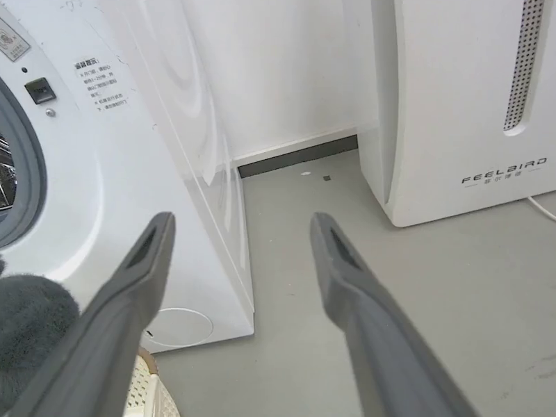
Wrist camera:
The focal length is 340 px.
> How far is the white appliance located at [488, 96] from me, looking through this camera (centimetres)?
I'd estimate 53 cm.
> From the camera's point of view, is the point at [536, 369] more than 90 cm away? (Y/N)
N
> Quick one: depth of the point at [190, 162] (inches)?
The camera is 16 in from the point at [190, 162].
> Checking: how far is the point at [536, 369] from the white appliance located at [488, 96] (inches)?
Around 15 in.
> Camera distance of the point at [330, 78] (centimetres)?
Depth: 84 cm.
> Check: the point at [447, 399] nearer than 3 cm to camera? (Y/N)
N
